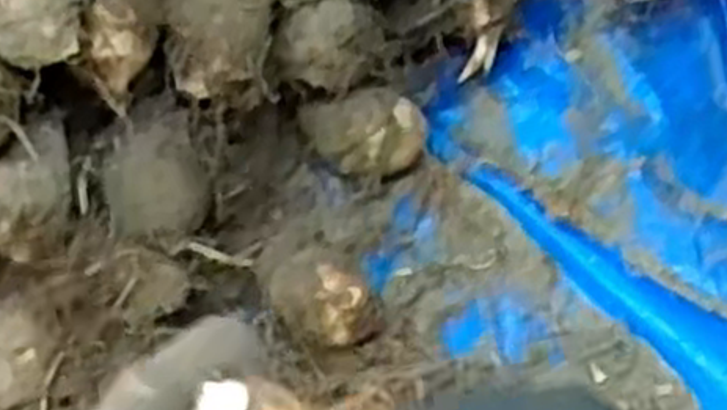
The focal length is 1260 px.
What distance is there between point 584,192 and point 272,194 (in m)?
0.145

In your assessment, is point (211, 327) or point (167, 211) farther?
point (167, 211)

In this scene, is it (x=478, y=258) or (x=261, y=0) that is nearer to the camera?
(x=261, y=0)

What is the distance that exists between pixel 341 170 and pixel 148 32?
5.14 inches

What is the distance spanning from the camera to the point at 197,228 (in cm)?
52.9

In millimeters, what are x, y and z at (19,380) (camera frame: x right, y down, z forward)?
(-138, 71, 505)

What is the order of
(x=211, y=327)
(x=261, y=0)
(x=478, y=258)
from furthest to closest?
(x=478, y=258), (x=261, y=0), (x=211, y=327)

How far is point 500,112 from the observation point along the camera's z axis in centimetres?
60.9

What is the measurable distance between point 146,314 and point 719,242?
0.845 ft

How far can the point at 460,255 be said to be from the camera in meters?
0.568

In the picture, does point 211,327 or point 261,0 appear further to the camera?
point 261,0

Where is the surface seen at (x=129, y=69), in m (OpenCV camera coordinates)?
(-0.090, -0.052, 0.491)

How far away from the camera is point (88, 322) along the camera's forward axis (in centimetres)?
50.6

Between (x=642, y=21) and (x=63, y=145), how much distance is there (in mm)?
296

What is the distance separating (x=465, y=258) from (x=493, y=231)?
1.9 cm

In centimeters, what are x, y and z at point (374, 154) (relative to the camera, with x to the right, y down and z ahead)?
(0.5, -2.2, 57.0)

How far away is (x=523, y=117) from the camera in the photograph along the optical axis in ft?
2.005

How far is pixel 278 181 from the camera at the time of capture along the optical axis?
59.4cm

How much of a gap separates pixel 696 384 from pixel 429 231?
0.137m

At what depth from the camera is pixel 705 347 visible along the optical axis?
53.5 centimetres

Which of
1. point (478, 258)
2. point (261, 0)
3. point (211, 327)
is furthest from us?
point (478, 258)

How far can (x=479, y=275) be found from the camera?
0.565 metres

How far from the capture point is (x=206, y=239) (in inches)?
20.99
